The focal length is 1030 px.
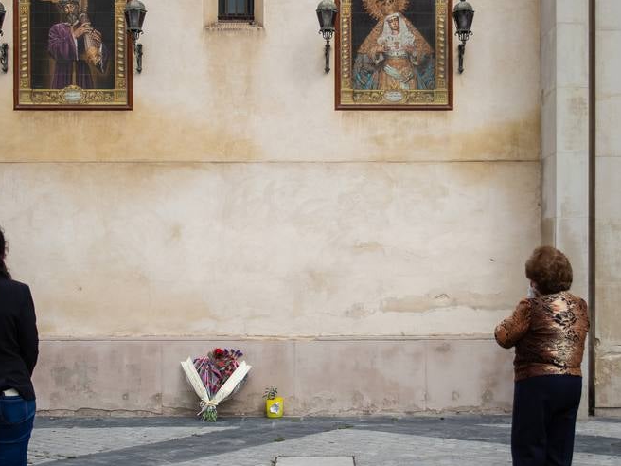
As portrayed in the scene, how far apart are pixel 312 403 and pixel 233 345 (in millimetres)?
1156

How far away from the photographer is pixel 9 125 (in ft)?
40.3

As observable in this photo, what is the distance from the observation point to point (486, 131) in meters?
12.2

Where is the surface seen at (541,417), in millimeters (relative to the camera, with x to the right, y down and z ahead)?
(1434, 1140, 6368)

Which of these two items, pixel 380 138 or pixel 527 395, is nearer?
pixel 527 395

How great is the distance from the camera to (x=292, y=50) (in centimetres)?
1225

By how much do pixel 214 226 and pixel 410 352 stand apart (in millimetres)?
2739

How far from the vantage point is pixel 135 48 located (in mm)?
12148

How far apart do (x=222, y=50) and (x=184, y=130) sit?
1057mm

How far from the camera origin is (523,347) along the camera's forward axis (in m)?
6.48

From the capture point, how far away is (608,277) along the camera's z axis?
459 inches

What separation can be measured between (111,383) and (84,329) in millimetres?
715

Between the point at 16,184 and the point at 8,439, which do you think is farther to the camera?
the point at 16,184

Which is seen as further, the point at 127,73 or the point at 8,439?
the point at 127,73

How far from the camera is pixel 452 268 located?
1215cm

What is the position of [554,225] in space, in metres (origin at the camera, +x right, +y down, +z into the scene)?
(2.74, -0.08, 11.52)

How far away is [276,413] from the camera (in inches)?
472

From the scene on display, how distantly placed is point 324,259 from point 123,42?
3509mm

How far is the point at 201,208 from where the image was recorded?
1224 cm

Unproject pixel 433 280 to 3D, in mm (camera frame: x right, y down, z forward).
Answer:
(1450, 564, 12157)

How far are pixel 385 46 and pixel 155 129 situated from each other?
2.90 metres
